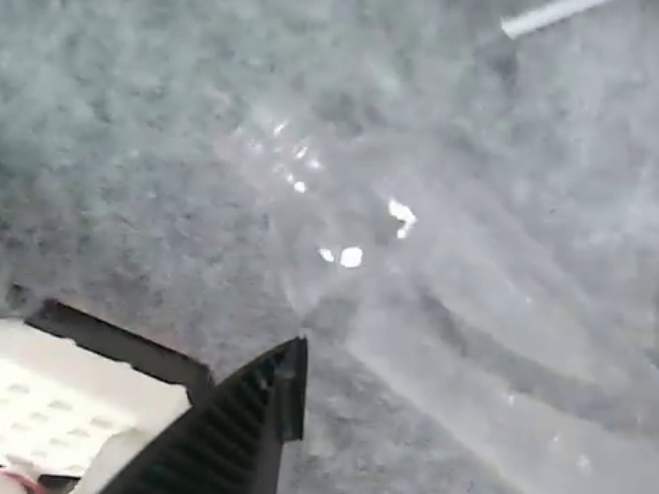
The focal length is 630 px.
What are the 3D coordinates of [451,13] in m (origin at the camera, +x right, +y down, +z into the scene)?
(0.022, -0.042, 0.114)

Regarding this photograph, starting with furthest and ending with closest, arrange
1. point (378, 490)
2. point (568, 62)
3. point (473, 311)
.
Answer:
point (378, 490)
point (473, 311)
point (568, 62)

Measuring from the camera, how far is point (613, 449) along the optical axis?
16.4 cm

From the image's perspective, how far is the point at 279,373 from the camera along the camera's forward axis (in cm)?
12.2

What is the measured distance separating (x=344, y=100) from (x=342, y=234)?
31 millimetres

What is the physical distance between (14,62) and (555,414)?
149mm

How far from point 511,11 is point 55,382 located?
0.13m

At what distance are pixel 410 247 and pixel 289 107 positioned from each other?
0.130ft

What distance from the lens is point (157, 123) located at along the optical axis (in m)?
0.14

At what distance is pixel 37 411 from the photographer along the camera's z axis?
160mm

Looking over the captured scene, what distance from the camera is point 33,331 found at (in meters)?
0.16

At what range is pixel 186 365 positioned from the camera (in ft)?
0.56

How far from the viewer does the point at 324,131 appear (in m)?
0.13

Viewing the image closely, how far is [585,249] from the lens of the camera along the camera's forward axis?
133 mm

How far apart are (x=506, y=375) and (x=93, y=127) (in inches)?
4.38

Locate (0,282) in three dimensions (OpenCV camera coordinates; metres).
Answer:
(-0.083, 0.009, 0.169)

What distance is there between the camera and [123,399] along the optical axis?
15.7cm

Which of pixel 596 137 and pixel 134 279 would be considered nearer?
pixel 596 137

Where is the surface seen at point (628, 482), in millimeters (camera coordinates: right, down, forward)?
(83, 65, 169)

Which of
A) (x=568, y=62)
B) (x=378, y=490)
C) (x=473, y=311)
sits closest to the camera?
(x=568, y=62)

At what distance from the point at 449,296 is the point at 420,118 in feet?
0.14

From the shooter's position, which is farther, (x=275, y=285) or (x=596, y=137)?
(x=275, y=285)
